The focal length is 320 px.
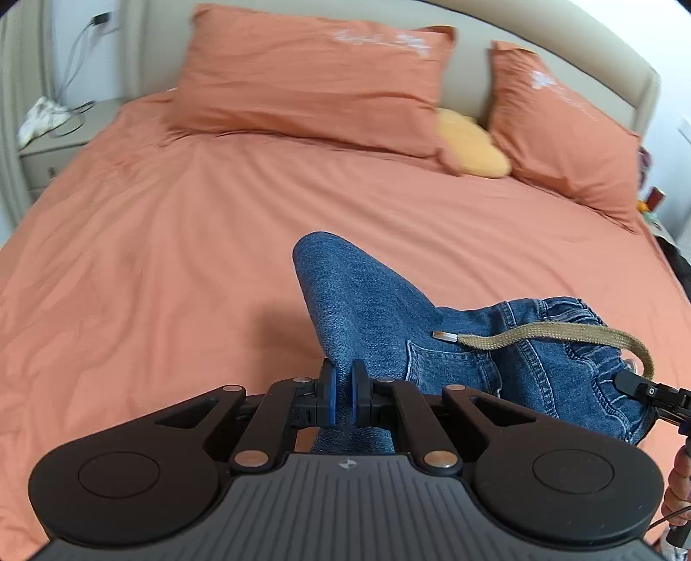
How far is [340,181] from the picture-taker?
0.572 m

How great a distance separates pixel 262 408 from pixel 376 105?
0.708m

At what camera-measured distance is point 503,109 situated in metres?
0.731

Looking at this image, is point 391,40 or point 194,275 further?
point 391,40

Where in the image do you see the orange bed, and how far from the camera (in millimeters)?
(172, 258), 405 millimeters

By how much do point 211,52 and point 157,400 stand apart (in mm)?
764

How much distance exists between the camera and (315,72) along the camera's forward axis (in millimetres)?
587

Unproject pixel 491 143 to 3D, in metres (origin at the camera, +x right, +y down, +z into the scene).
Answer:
(0.397, -0.416, 0.749)

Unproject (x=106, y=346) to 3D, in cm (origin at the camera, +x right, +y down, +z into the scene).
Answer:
(-28.5, 6.0, 30.8)

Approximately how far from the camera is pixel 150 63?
27.28 inches

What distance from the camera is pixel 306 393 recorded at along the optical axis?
10.6 centimetres

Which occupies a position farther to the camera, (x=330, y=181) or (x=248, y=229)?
(x=330, y=181)

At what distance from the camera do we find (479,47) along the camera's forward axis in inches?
27.38

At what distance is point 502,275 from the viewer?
1.614 feet

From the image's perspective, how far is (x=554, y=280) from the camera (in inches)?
20.14

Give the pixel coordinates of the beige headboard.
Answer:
(582, 56)

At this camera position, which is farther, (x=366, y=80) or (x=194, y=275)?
(x=366, y=80)

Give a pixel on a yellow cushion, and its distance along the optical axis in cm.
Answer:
(470,146), 72.2 cm

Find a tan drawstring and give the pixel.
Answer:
(549,335)

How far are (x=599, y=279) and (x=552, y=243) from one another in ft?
0.461

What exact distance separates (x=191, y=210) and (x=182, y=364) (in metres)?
0.271

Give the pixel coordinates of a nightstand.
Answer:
(48, 146)
